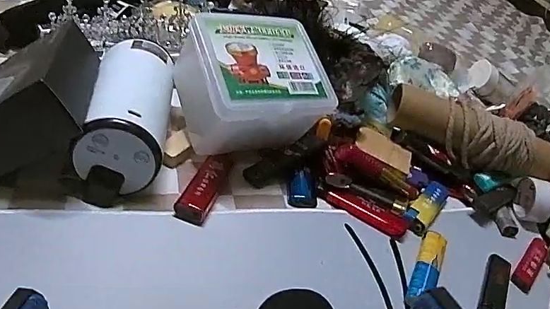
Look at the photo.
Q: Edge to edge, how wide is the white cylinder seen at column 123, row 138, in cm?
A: 5.5
